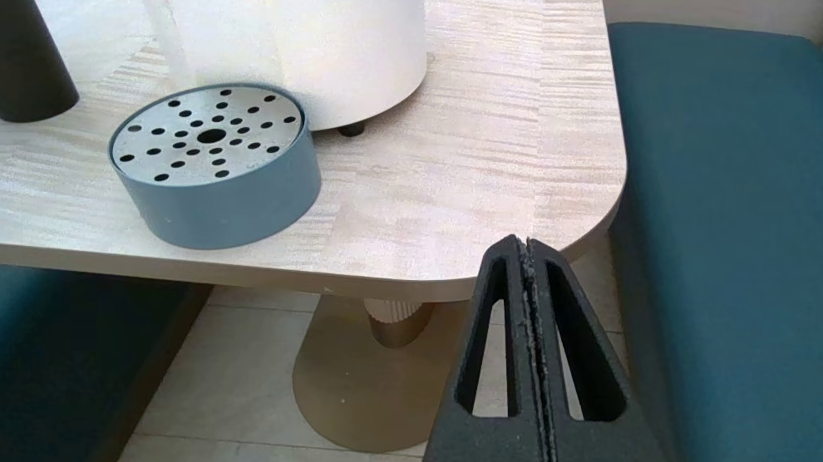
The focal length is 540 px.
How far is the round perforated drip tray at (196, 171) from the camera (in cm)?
31.1
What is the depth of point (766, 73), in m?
1.094
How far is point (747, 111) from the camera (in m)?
0.991
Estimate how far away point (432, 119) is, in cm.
44.6
